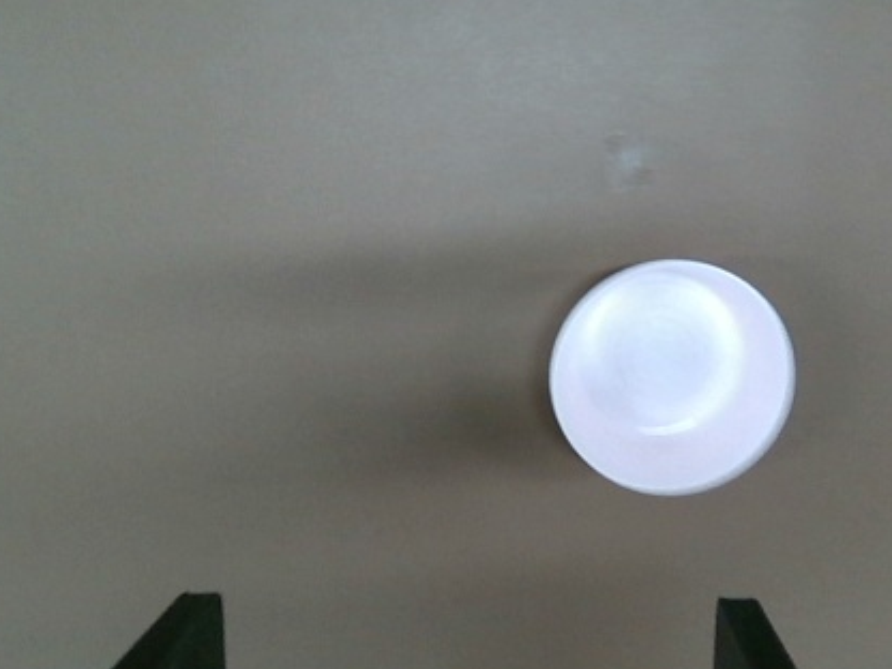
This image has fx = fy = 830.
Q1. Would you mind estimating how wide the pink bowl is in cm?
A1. 13.3 cm

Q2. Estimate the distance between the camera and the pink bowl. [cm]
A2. 45.7 cm

